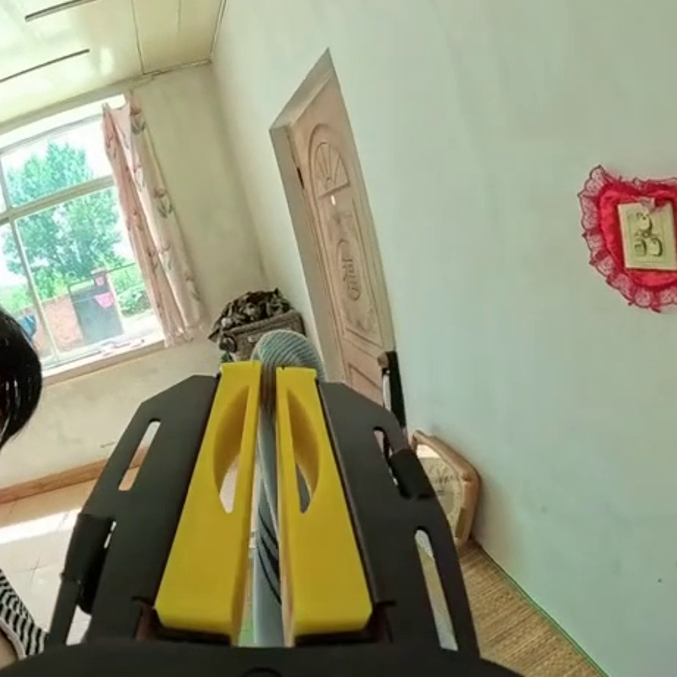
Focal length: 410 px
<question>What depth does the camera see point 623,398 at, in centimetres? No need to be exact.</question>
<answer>Around 76 centimetres.</answer>
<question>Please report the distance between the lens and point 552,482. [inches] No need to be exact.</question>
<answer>Around 39 inches.</answer>
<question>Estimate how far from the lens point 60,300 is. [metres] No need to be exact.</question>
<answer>Around 3.13 metres.</answer>
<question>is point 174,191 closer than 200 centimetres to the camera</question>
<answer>No.</answer>
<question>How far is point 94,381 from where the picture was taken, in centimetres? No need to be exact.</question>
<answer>Around 320 centimetres.</answer>
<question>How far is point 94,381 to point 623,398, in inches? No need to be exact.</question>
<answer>Around 146 inches.</answer>
